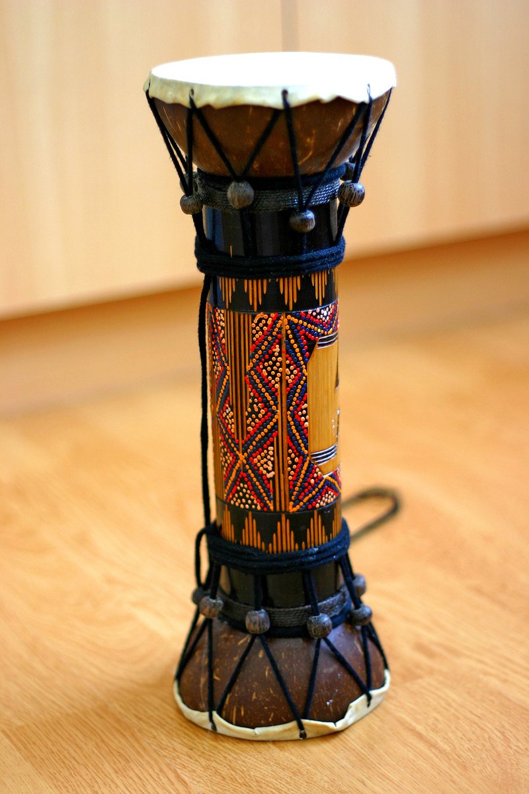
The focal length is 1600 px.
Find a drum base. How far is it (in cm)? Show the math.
Position in the image: (290, 726)
Endpoints: (187, 718), (381, 701)
Apparent size = √((381 - 187)² + (718 - 701)²) = 195 px
True size ≈ 9.4 cm
Depth = focal length × true size / apparent size = 1600 × 9.4 / 195 = 77.1 cm
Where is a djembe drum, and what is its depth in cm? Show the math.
Position in the image: (274, 382)
Endpoints: (269, 53), (278, 734)
Apparent size = √((278 - 269)² + (734 - 53)²) = 681 px
True size ≈ 32.2 cm
Depth = focal length × true size / apparent size = 1600 × 32.2 / 681 = 75.7 cm
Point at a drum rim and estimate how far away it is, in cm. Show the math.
Position in the image: (301, 92)
Endpoints: (146, 85), (396, 78)
Apparent size = √((396 - 146)² + (85 - 78)²) = 250 px
True size ≈ 11.0 cm
Depth = focal length × true size / apparent size = 1600 × 11.0 / 250 = 70.4 cm
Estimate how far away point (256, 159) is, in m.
0.712
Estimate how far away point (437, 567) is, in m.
0.923
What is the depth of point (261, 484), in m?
0.761
